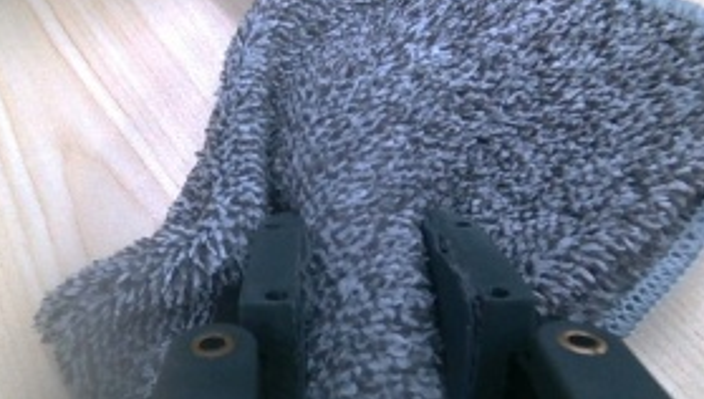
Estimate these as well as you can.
is the camera less than 7 inches away from the cloth at (488, 87)
=> yes
How far from the camera would you say point (293, 203) is? Report lengths in inches. A rough figure will do. Number only.
=> 4
Give the depth of point (291, 347) relative to the camera. Report lengths in inches. A rough figure will do. Number only.
=> 3
Compute the norm of the vector from point (685, 137) to point (291, 347). Report lengths in inches. A rough figure will do. Number only.
=> 4
What is the depth value of point (69, 87)? Report lengths in inches. A rough figure will do. Number only.
=> 6
